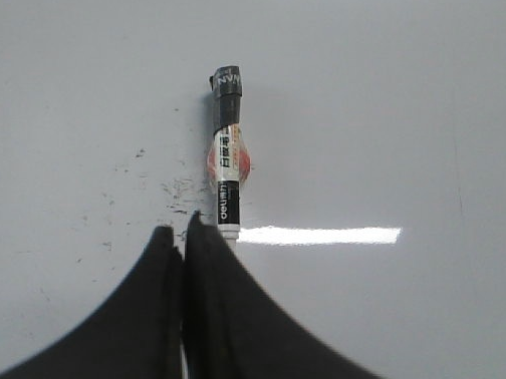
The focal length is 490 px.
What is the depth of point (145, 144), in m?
0.355
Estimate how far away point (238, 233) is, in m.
0.316
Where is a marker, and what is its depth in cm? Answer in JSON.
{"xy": [229, 160], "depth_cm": 32.4}
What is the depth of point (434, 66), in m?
0.360
